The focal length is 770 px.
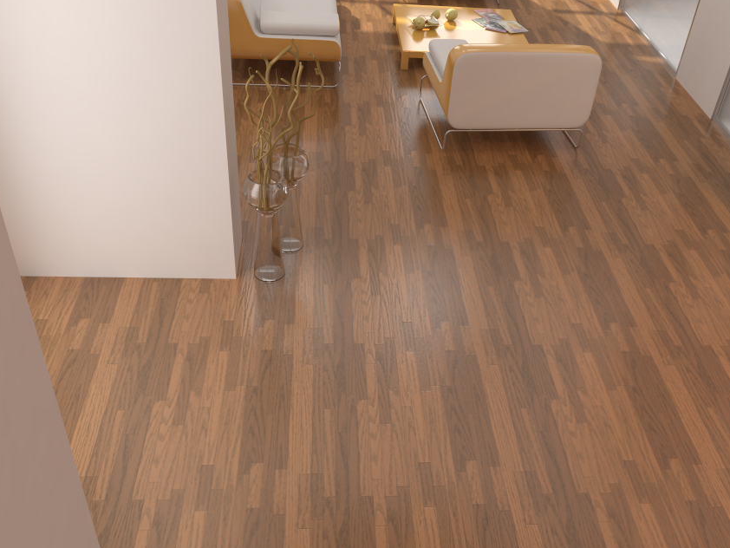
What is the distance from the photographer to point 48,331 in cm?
335

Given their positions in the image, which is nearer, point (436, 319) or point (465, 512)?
point (465, 512)

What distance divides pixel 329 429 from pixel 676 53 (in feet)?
15.1

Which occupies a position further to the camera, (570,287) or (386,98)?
(386,98)

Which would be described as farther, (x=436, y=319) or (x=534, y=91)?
(x=534, y=91)

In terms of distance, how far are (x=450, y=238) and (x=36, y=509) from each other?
3140mm

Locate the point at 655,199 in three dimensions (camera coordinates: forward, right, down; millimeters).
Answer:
(4477, 1710, -437)

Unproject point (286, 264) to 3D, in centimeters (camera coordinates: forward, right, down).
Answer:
(380, -38, -4)

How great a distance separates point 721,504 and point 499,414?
878 millimetres

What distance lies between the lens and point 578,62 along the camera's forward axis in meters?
4.50

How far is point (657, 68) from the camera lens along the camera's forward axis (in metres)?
6.07

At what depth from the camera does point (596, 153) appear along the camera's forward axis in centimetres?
489

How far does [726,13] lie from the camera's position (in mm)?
5194

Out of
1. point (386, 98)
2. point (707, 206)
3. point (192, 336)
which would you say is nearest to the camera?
point (192, 336)

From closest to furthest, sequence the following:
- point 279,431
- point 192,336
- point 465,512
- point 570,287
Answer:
point 465,512, point 279,431, point 192,336, point 570,287

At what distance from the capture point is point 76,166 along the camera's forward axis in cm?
330

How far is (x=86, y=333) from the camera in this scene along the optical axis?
3.35 m

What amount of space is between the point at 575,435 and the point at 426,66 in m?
2.98

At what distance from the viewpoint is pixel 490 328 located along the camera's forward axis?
350 cm

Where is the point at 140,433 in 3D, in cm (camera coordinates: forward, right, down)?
(293, -85, 60)

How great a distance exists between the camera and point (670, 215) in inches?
171

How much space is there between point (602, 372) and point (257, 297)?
62.7 inches

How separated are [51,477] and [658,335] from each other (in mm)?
2989
